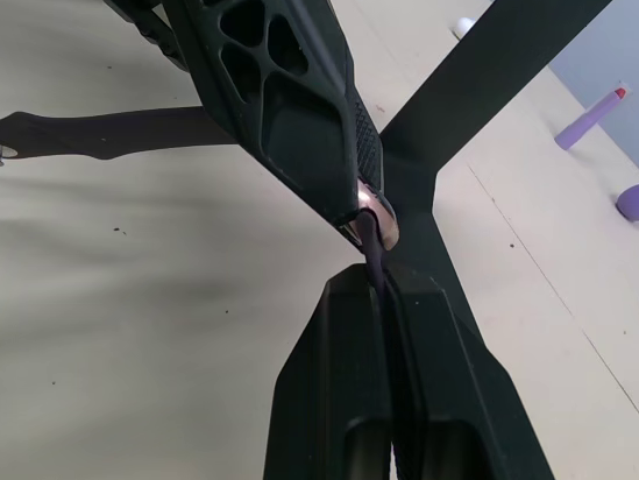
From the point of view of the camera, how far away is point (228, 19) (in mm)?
77

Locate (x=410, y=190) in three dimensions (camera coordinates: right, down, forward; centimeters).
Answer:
(5.3, -2.8, 26.0)

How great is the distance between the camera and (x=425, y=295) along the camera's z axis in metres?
0.074

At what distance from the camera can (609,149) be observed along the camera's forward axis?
1.858ft

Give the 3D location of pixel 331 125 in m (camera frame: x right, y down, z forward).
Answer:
(0.002, -0.021, 0.082)

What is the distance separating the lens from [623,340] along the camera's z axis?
0.992 feet

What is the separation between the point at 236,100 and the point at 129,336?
0.096 meters

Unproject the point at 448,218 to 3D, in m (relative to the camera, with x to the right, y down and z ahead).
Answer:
(0.081, -0.013, 0.283)

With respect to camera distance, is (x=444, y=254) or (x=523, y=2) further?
(x=444, y=254)

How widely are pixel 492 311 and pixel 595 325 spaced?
0.100m

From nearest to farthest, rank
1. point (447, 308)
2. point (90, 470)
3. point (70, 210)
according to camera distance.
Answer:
1. point (447, 308)
2. point (90, 470)
3. point (70, 210)

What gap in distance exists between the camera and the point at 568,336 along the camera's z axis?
273 millimetres

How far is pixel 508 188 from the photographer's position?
35.1 centimetres

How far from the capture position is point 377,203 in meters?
0.089

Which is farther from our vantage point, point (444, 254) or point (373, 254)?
point (444, 254)

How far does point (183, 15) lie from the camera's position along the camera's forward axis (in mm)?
76

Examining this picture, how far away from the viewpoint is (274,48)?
0.257ft

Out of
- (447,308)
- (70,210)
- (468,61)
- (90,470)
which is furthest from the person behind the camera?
(468,61)

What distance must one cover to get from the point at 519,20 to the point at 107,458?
216 mm

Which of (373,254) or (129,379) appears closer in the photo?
(373,254)

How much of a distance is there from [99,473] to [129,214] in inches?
3.41

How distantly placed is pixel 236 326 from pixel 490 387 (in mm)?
115

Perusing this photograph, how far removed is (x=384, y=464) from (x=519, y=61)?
7.76 inches
